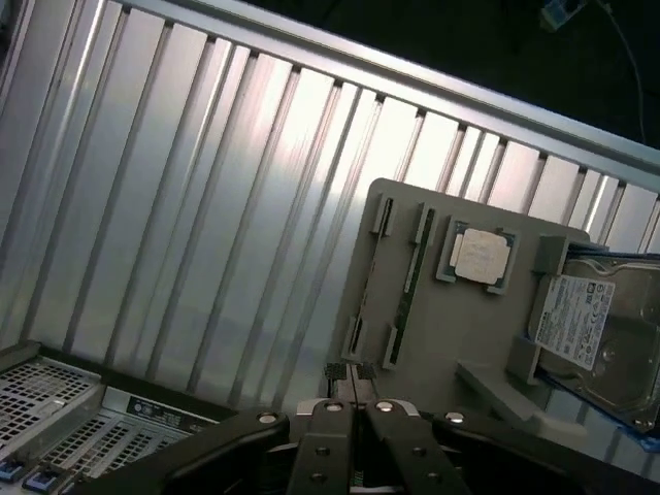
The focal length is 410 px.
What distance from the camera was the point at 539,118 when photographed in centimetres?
36.7

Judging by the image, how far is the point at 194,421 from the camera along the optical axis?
35.3cm

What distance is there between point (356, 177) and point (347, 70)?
9.6 centimetres

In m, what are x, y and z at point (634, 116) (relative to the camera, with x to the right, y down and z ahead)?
(0.895, -0.401, 1.174)

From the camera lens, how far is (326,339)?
0.368m

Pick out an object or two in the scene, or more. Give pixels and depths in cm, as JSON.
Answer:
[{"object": "tray", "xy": [454, 340], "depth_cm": 36.6}]

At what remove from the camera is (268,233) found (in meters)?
0.365

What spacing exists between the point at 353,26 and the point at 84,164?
979 mm

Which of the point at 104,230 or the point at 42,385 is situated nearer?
the point at 42,385

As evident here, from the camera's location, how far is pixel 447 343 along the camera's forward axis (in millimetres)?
366

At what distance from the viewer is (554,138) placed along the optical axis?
372mm

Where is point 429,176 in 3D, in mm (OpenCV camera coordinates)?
(91, -69, 368)

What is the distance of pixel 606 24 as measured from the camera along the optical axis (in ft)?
3.813

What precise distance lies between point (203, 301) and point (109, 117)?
0.607ft

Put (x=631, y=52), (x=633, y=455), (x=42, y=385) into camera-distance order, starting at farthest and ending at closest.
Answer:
(x=631, y=52), (x=633, y=455), (x=42, y=385)

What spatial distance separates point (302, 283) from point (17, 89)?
307 mm

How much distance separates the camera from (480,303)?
0.365m

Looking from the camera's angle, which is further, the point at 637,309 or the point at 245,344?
the point at 245,344
